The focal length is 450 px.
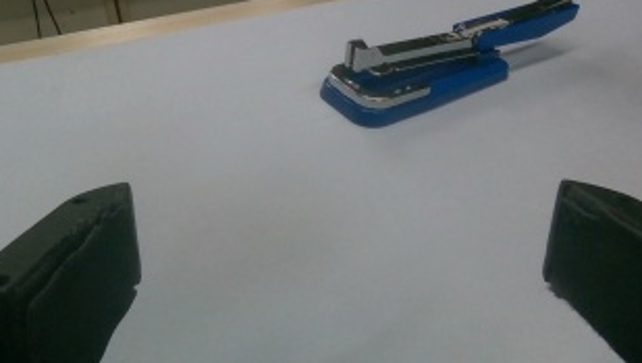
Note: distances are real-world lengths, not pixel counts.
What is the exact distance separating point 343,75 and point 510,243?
139 mm

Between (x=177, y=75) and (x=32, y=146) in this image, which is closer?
(x=32, y=146)

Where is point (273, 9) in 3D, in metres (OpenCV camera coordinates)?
(-0.052, -0.187, 0.483)

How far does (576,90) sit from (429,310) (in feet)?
0.745

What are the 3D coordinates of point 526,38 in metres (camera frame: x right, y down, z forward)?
(0.150, -0.105, 0.335)

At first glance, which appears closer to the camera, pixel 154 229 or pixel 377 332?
pixel 377 332

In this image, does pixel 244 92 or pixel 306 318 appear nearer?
pixel 306 318

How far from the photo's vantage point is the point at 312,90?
11.86 inches

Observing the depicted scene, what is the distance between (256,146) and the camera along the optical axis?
0.249m

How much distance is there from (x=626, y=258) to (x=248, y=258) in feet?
0.455

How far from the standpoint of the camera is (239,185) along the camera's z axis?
0.223 meters

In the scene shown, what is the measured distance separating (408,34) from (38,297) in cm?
37.1

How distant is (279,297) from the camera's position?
0.571ft

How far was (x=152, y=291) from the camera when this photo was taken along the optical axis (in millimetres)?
172

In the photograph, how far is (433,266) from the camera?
191 millimetres

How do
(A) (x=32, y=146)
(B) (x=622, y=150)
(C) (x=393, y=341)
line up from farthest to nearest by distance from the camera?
(B) (x=622, y=150)
(A) (x=32, y=146)
(C) (x=393, y=341)

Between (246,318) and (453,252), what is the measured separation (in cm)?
9.2

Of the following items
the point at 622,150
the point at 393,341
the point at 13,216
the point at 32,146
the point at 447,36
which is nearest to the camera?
the point at 393,341

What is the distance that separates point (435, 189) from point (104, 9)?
1.379 metres

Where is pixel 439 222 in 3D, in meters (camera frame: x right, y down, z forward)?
(0.054, 0.019, 0.211)

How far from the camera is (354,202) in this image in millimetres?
218

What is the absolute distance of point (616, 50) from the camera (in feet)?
1.235

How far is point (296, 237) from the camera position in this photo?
199 mm
